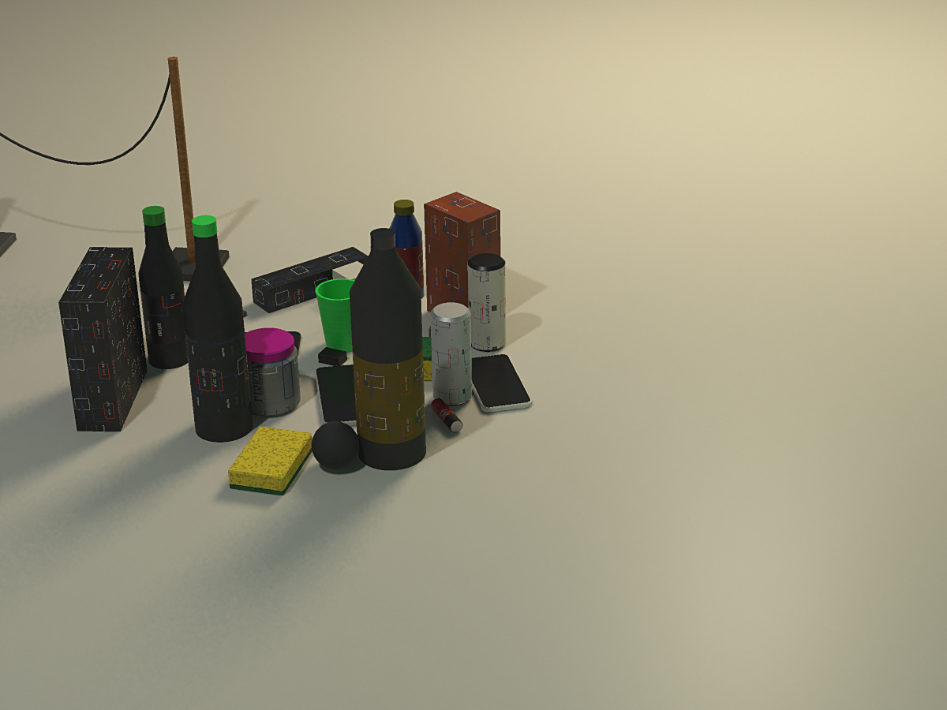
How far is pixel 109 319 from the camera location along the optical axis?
89.06 inches

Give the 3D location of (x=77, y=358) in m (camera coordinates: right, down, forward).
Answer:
(-0.512, 0.005, 2.277)

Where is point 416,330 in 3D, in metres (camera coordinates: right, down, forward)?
(-0.070, -0.031, 2.162)

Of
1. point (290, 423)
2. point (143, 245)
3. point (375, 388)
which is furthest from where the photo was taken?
point (143, 245)

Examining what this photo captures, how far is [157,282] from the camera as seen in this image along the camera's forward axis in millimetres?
2411

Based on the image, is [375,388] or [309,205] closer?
[375,388]

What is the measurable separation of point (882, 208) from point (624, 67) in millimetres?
805

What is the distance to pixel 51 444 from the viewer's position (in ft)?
7.55

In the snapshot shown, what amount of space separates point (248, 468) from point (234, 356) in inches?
6.09

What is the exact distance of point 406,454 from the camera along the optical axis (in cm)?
222.9

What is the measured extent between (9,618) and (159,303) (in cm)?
58.8

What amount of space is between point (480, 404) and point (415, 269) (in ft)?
1.11

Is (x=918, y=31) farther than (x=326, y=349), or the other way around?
(x=918, y=31)

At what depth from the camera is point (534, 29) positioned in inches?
148.40

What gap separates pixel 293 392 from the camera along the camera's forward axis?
2.36 meters

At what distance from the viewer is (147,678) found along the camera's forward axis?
6.168 feet

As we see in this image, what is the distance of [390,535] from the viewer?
2108 millimetres
